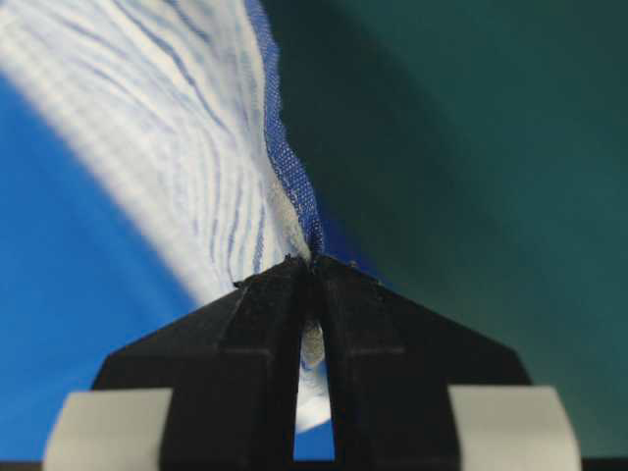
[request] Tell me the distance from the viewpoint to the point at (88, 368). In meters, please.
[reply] In this image, the depth of the point at (88, 368) is roughly 0.357 m.
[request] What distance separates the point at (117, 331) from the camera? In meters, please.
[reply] The depth of the point at (117, 331) is 0.354 m.
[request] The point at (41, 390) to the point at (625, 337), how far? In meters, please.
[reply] The distance from the point at (41, 390) to the point at (625, 337) is 0.304 m.
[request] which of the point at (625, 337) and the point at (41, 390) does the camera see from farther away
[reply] Of the point at (625, 337) and the point at (41, 390), the one sitting further away is the point at (41, 390).
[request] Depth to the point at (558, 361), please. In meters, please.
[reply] The point at (558, 361) lies at roughly 0.320 m from the camera.
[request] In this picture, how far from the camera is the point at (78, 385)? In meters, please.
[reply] The picture puts the point at (78, 385) at a depth of 0.357 m.
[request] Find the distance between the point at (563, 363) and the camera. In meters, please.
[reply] From the look of it, the point at (563, 363) is 0.319 m from the camera.
